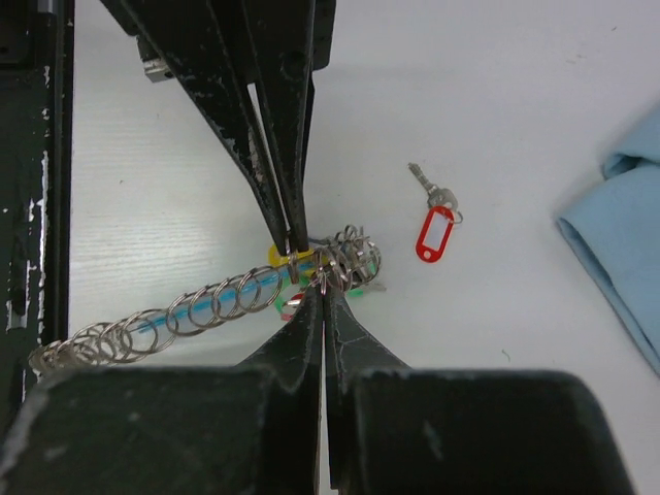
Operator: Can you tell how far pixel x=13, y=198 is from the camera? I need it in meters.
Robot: About 0.267 meters
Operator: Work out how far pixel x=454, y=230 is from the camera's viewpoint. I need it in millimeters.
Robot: About 323 millimeters
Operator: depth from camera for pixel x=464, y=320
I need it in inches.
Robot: About 12.1 inches
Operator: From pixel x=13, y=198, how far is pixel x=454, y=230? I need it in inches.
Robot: About 12.5 inches
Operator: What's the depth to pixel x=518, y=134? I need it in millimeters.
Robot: About 357 millimeters
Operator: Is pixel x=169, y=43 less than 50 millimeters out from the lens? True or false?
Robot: False
